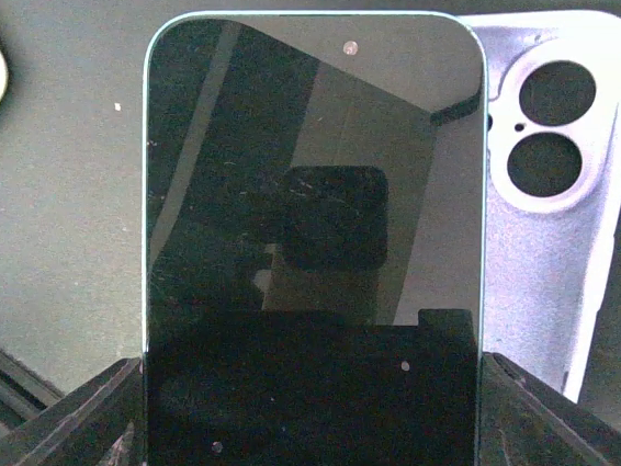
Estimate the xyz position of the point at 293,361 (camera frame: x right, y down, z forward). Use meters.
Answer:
(-0.004, 0.026, 0.089)

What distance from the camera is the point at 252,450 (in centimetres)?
8.8

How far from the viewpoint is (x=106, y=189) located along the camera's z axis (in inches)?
6.97

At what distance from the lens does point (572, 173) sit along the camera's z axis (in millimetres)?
108

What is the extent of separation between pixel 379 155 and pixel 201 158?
0.121 feet

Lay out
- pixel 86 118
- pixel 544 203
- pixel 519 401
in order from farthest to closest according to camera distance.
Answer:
1. pixel 86 118
2. pixel 544 203
3. pixel 519 401

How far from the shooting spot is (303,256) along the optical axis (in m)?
0.089

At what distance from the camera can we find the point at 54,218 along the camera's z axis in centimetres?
19.3

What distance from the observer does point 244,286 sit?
8.9cm

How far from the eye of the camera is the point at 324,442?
0.088m

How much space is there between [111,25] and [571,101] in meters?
0.166

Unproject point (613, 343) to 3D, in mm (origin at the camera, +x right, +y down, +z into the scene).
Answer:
(75, 28, 108)

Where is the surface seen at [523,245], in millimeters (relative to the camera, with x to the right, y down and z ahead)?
(55, 3, 112)

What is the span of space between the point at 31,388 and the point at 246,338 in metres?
0.187

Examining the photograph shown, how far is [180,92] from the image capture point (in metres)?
0.089

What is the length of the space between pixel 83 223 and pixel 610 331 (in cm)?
19.3

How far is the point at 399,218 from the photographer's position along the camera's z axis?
8.9 cm

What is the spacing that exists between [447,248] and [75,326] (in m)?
0.176

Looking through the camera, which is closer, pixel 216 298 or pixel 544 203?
pixel 216 298

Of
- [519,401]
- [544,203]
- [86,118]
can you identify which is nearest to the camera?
[519,401]

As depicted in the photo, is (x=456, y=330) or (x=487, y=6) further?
(x=487, y=6)

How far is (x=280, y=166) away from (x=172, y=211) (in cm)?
2.5
